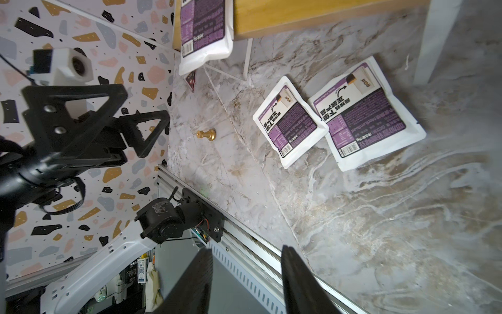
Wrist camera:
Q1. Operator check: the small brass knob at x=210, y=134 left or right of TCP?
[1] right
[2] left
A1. 2

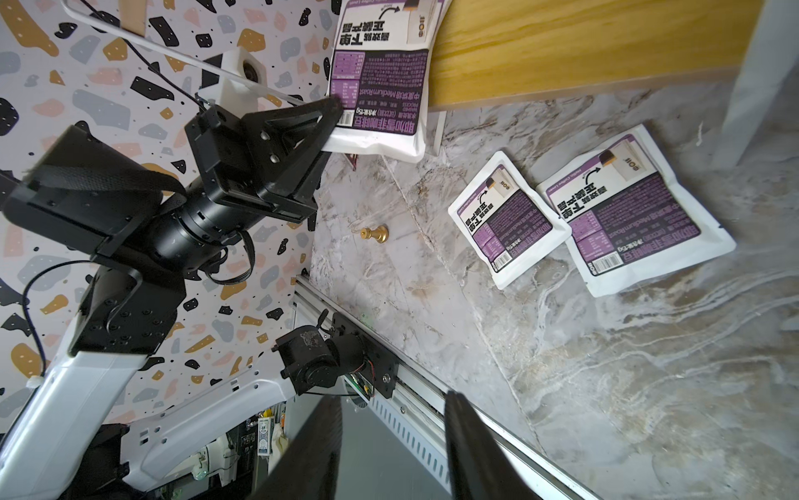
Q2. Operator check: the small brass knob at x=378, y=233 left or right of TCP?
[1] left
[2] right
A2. 1

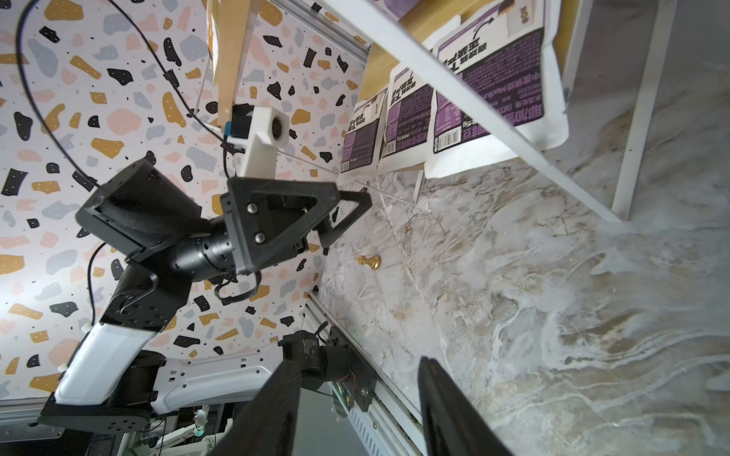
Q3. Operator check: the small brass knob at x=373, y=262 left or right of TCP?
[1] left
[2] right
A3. 2

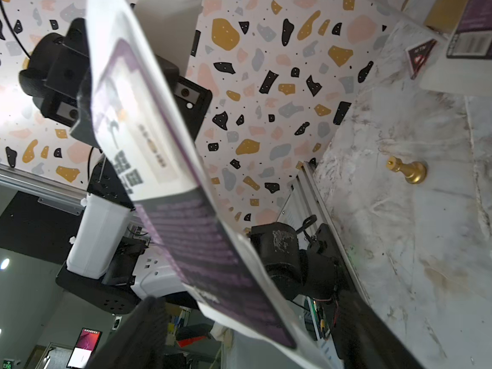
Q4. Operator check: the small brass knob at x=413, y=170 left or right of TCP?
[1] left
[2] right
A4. 2

